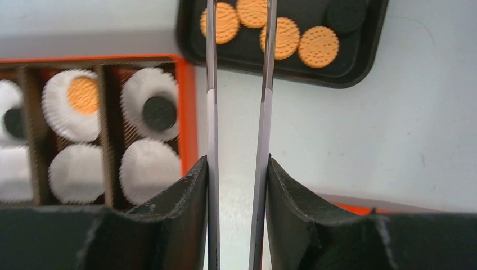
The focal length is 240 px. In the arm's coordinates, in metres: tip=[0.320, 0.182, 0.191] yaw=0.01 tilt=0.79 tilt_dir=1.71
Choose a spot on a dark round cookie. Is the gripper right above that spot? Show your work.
Dark round cookie: pixel (160, 111)
Spot straight below the gripper: (255, 133)
Gap right in the image ≈ -0.124 m
Gap up in the image ≈ 0.029 m
Image right, in the arm's axes = (cos(yaw), sin(yaw)) = (cos(0.01), sin(0.01)) = (1.000, 0.010)
Image up, in the arm's axes = (-sin(yaw), cos(yaw)) = (-0.010, 1.000)
Move = gap right · image right + gap up · image up = -0.124 · (1.000, 0.010) + 0.029 · (-0.010, 1.000) = (-0.124, 0.028) m
Goal = tip + move = (0.320, 0.182) + (-0.124, 0.028) = (0.196, 0.210) m
Distance to move = √((-0.124)² + 0.028²) = 0.127 m
Lined up (within 0.02 m)? 0.127 ≥ 0.02, so no
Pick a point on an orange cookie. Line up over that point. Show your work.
Orange cookie: pixel (318, 47)
Spot straight below the gripper: (255, 133)
Gap right in the image ≈ 0.077 m
Gap up in the image ≈ 0.107 m
Image right, in the arm's axes = (cos(yaw), sin(yaw)) = (cos(0.01), sin(0.01)) = (1.000, 0.010)
Image up, in the arm's axes = (-sin(yaw), cos(yaw)) = (-0.010, 1.000)
Move = gap right · image right + gap up · image up = 0.077 · (1.000, 0.010) + 0.107 · (-0.010, 1.000) = (0.076, 0.108) m
Goal = tip + move = (0.320, 0.182) + (0.076, 0.108) = (0.396, 0.290) m
Distance to move = √(0.076² + 0.108²) = 0.132 m
Already lined up (within 0.02 m)? 0.132 ≥ 0.02, so no
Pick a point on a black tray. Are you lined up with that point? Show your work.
Black tray: pixel (239, 53)
Spot straight below the gripper: (255, 133)
Gap right in the image ≈ -0.021 m
Gap up in the image ≈ 0.103 m
Image right, in the arm's axes = (cos(yaw), sin(yaw)) = (cos(0.01), sin(0.01)) = (1.000, 0.010)
Image up, in the arm's axes = (-sin(yaw), cos(yaw)) = (-0.010, 1.000)
Move = gap right · image right + gap up · image up = -0.021 · (1.000, 0.010) + 0.103 · (-0.010, 1.000) = (-0.022, 0.103) m
Goal = tip + move = (0.320, 0.182) + (-0.022, 0.103) = (0.298, 0.285) m
Distance to move = √((-0.022)² + 0.103²) = 0.105 m
Lined up (within 0.02 m)? 0.105 ≥ 0.02, so no
